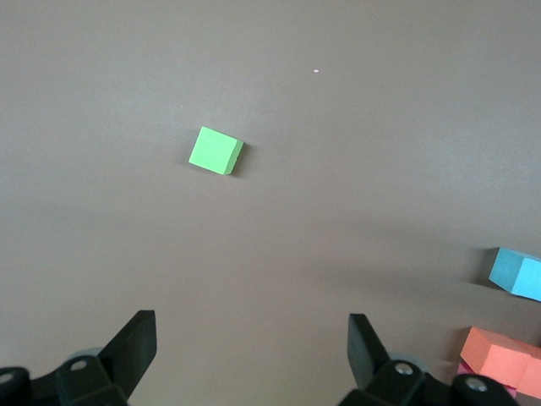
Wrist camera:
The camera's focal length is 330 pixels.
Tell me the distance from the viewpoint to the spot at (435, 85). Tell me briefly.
The depth is 20.7 inches.
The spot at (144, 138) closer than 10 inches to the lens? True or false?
False.
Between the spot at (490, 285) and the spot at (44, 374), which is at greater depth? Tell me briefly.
the spot at (44, 374)
